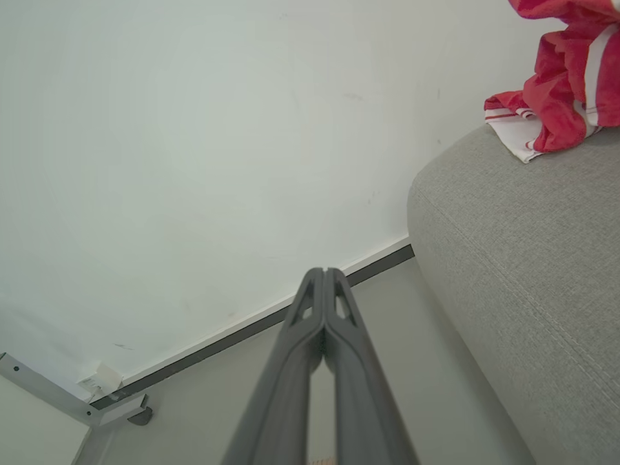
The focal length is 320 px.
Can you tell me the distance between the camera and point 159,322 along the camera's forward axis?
2.987ft

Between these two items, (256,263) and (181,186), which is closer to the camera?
(181,186)

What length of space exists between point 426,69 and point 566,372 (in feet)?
2.012

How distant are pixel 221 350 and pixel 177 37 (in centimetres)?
81.1

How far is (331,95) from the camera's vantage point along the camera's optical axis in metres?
0.652

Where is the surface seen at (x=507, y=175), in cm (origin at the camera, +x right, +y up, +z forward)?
(20.7, 6.1, 32.2)

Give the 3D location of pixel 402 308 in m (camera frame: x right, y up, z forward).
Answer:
(0.218, -0.180, 0.723)

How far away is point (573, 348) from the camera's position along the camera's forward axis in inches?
7.52

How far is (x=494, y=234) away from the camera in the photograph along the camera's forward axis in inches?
11.42

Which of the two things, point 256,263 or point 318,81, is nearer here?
point 318,81

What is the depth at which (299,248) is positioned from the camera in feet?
2.680

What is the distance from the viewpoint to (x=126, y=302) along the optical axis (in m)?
0.871

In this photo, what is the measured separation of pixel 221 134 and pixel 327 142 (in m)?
0.221

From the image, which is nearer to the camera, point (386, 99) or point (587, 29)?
point (587, 29)

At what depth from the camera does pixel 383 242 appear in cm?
82.2

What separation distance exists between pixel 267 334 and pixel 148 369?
0.415 meters

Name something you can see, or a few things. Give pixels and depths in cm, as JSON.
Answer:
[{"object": "clothing", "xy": [613, 65], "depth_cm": 23.6}, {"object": "seat", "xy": [595, 298], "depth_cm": 19.3}]

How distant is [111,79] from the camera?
626 mm
